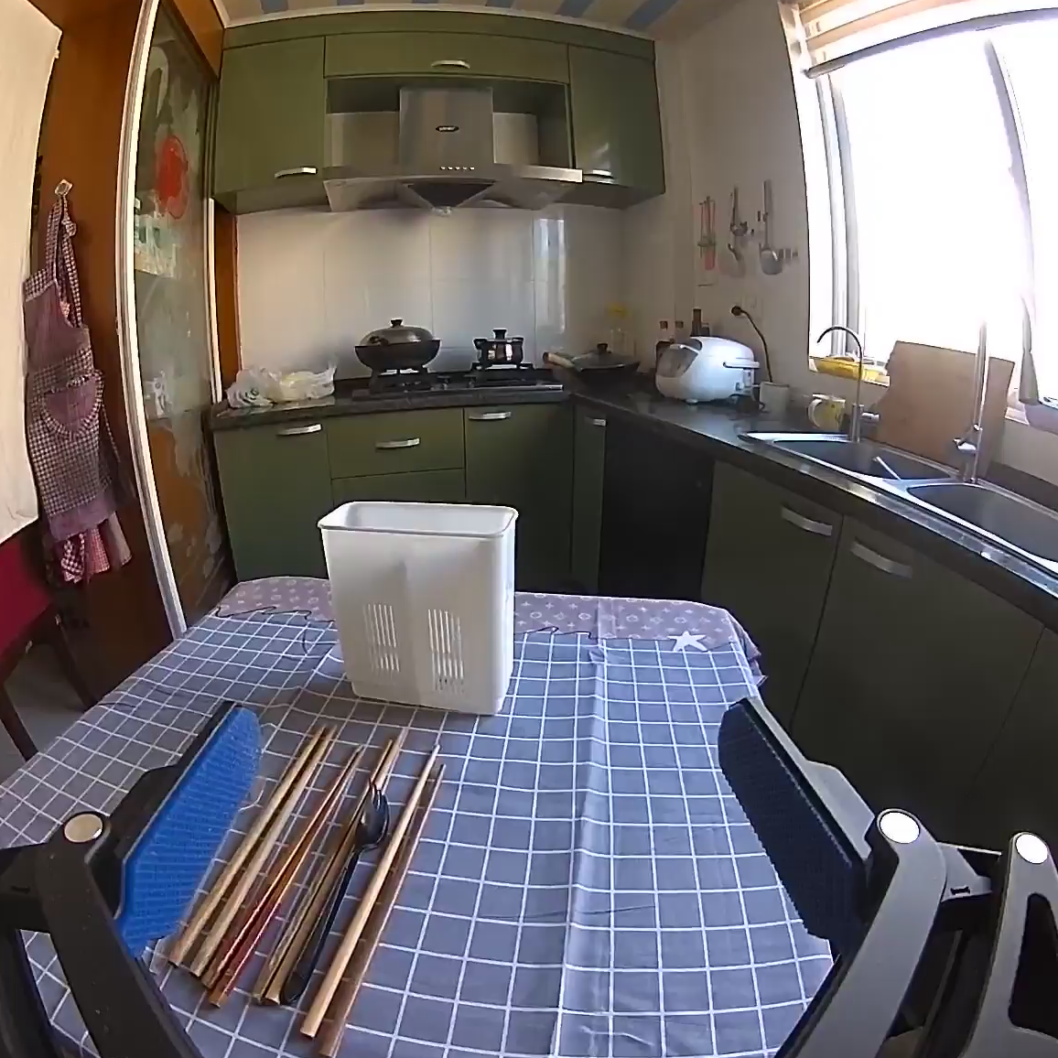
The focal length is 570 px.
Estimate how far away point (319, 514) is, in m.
1.911
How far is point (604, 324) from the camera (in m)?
2.349
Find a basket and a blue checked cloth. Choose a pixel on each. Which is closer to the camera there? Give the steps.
Basket: pixel (418, 576), depth ≈ 39.8 cm
Blue checked cloth: pixel (596, 956), depth ≈ 23.6 cm
Comparison: 23.6 < 39.8
Closer: blue checked cloth
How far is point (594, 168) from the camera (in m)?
1.747
